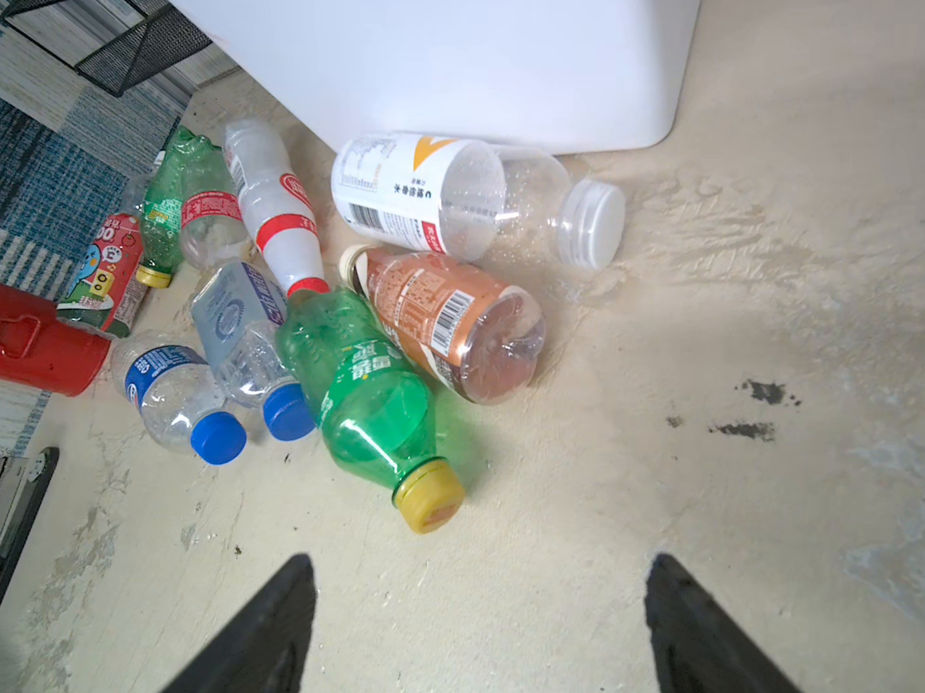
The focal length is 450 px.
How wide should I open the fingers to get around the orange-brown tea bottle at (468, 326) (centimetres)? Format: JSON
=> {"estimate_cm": 5.2}
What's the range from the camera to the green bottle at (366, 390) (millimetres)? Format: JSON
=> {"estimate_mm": 227}
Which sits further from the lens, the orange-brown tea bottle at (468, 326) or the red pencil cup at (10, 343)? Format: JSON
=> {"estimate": "red pencil cup"}
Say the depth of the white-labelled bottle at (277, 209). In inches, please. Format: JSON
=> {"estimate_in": 14.1}
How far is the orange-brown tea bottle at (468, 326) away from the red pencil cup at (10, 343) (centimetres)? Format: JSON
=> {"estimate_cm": 52.8}
